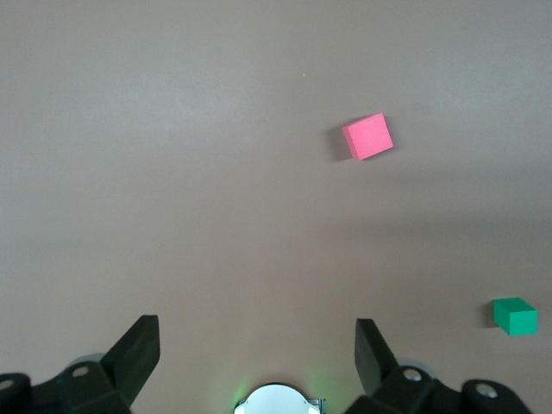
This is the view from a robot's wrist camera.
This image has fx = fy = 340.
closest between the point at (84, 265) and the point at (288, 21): the point at (288, 21)
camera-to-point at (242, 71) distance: 58.7 centimetres
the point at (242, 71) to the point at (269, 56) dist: 5.3 centimetres
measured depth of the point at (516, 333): 62.5 centimetres
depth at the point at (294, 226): 64.7 centimetres
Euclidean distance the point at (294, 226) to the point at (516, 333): 46.4 centimetres
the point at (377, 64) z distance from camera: 57.6 centimetres
